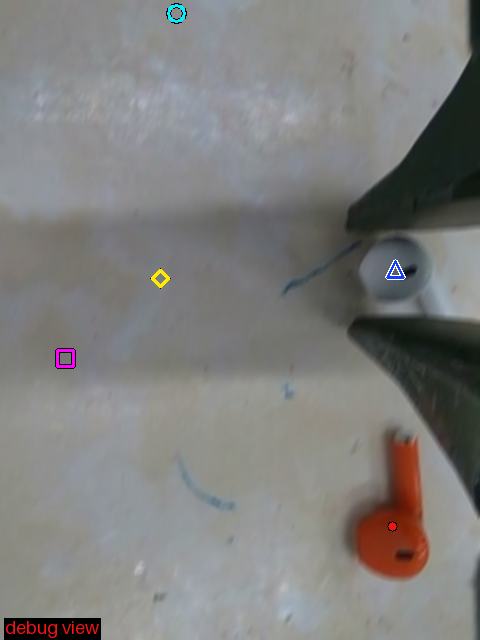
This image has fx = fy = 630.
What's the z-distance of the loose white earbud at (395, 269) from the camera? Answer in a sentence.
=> Its depth is about 140 mm.
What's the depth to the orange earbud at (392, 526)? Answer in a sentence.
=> I'd say 147 mm.
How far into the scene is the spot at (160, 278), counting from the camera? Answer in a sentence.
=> Its depth is about 129 mm.
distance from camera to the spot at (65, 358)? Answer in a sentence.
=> Its depth is about 123 mm.
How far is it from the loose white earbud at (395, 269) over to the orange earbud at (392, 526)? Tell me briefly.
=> Looks like 59 mm.
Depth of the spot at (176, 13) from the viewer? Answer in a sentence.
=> It's roughly 126 mm from the lens.
